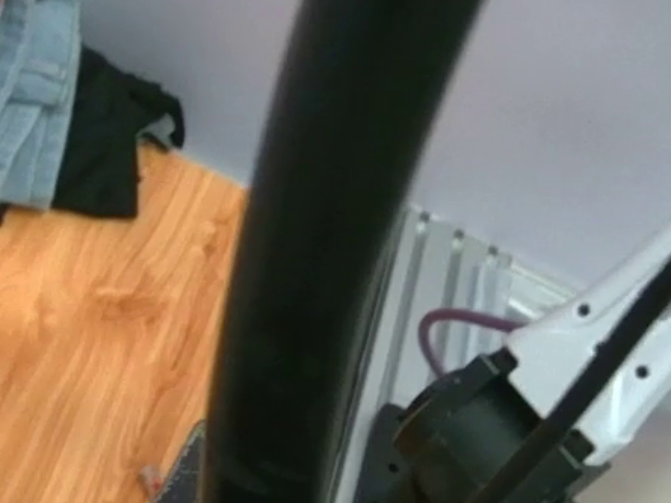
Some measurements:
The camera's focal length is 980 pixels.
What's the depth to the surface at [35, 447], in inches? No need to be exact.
Approx. 19 in.

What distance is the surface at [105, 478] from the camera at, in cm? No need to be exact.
Approx. 49 cm.

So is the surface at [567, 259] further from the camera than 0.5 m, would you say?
Yep.

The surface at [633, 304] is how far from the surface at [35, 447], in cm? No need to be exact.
Approx. 29 cm.

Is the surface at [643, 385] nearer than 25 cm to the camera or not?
Nope.

